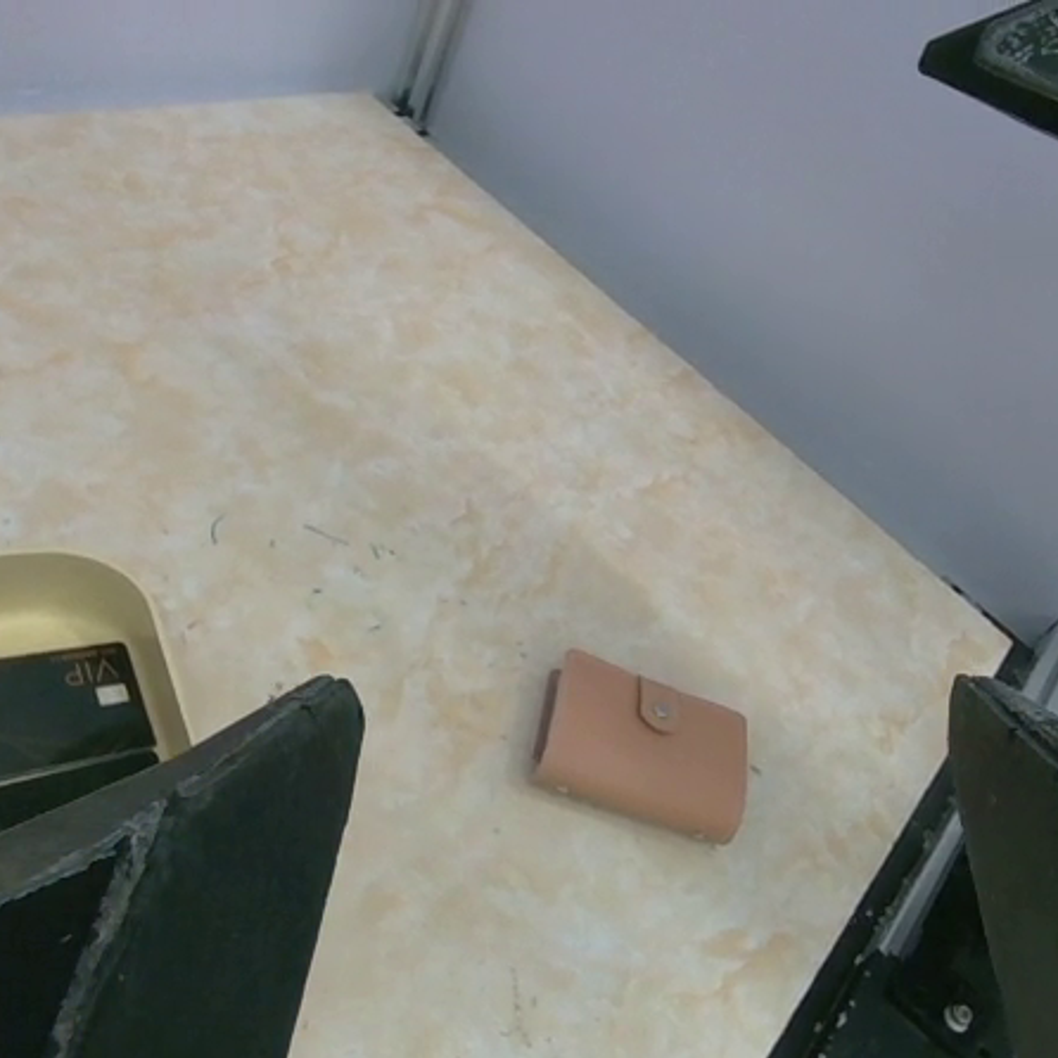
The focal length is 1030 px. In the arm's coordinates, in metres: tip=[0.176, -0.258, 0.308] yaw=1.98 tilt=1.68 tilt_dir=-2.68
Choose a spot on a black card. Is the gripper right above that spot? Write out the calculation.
Black card: pixel (8, 717)
Going straight down, the gripper lands: below the picture
Gap right in the picture ≈ -0.149 m
Gap up in the picture ≈ 0.151 m
Picture right, in the arm's axes = (cos(yaw), sin(yaw)) = (cos(1.98), sin(1.98)) = (-0.398, 0.917)
Picture up, in the arm's axes = (-sin(yaw), cos(yaw)) = (-0.917, -0.398)
Move = gap right × picture right + gap up × picture up = -0.149 × (-0.398, 0.917) + 0.151 × (-0.917, -0.398) = (-0.079, -0.197) m
Target = tip + move = (0.176, -0.258) + (-0.079, -0.197) = (0.097, -0.455) m
Distance to move = √((-0.079)² + (-0.197)²) = 0.212 m
Lined up (within 0.02 m)? 0.212 ≥ 0.02, so no
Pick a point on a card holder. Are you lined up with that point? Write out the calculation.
Card holder: pixel (644, 746)
Going straight down, the gripper lands: below the picture
Gap right in the picture ≈ 0.114 m
Gap up in the picture ≈ 0.211 m
Picture right, in the arm's axes = (cos(yaw), sin(yaw)) = (cos(1.98), sin(1.98)) = (-0.398, 0.917)
Picture up, in the arm's axes = (-sin(yaw), cos(yaw)) = (-0.917, -0.398)
Move = gap right × picture right + gap up × picture up = 0.114 × (-0.398, 0.917) + 0.211 × (-0.917, -0.398) = (-0.239, 0.021) m
Target = tip + move = (0.176, -0.258) + (-0.239, 0.021) = (-0.063, -0.237) m
Distance to move = √((-0.239)² + 0.021²) = 0.240 m
Lined up (within 0.02 m)? 0.240 ≥ 0.02, so no
